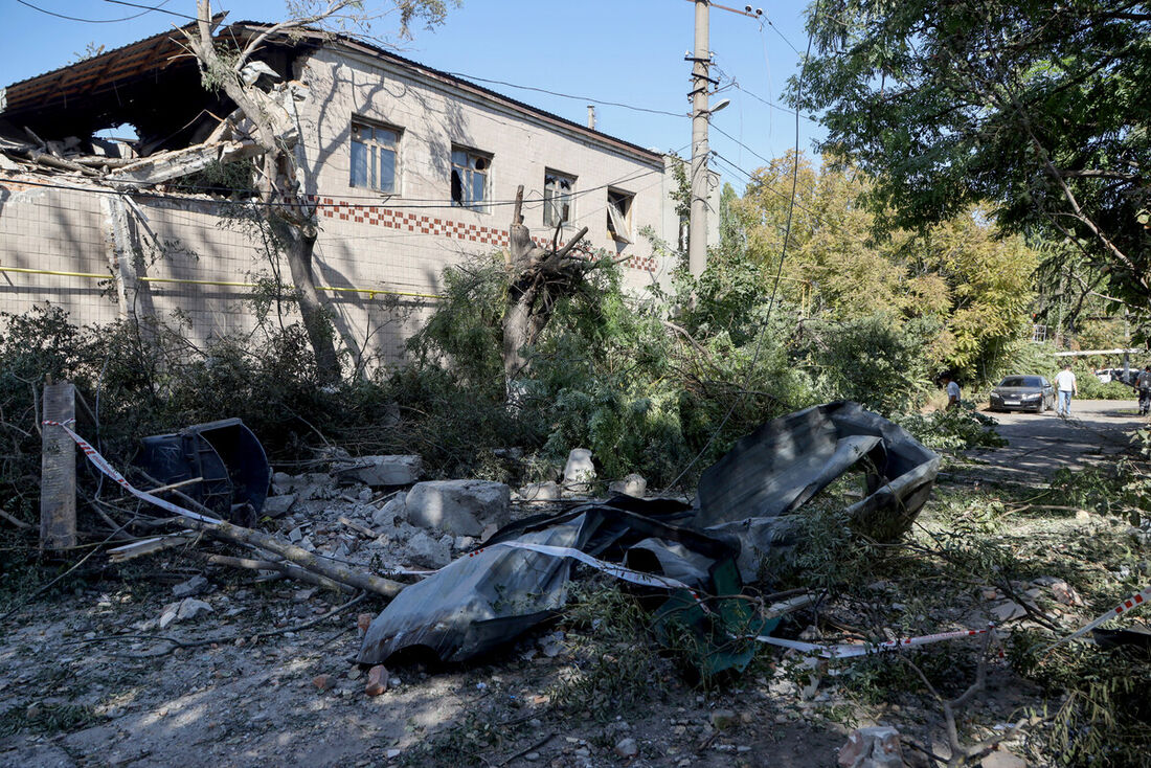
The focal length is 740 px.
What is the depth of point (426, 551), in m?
5.06
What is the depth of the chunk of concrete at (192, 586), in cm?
479.5
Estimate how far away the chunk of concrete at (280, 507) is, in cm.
658.2
